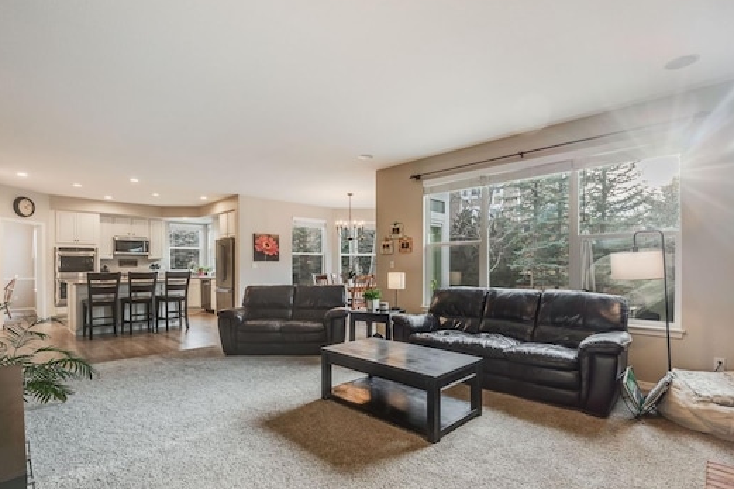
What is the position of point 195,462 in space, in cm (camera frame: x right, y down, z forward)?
(-99, 127, 216)

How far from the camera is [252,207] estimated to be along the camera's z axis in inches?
329

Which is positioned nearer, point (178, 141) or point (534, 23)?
point (534, 23)

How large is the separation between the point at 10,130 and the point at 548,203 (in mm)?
5975

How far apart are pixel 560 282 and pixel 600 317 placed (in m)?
0.82

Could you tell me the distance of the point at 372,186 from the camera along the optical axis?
734cm

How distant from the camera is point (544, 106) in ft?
11.9

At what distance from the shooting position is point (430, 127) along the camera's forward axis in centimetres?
420

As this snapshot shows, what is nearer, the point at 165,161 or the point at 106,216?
the point at 165,161

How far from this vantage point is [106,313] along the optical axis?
6442 millimetres

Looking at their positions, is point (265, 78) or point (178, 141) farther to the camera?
point (178, 141)

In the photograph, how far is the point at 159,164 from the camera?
575cm

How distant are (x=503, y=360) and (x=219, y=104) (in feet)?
11.4

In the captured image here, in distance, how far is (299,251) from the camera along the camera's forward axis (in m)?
9.42

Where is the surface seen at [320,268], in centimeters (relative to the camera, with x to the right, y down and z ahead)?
(-118, 64, 975)

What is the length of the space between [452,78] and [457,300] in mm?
2380

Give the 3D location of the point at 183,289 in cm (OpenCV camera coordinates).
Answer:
(-329, 83, 689)

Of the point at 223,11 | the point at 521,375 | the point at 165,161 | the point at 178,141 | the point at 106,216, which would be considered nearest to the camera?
the point at 223,11

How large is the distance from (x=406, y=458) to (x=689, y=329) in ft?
9.33

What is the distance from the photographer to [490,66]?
9.58 feet

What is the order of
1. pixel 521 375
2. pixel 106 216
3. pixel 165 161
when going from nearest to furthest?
pixel 521 375 < pixel 165 161 < pixel 106 216

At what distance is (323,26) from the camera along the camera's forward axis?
246cm

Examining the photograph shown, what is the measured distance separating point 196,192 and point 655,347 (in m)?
7.88
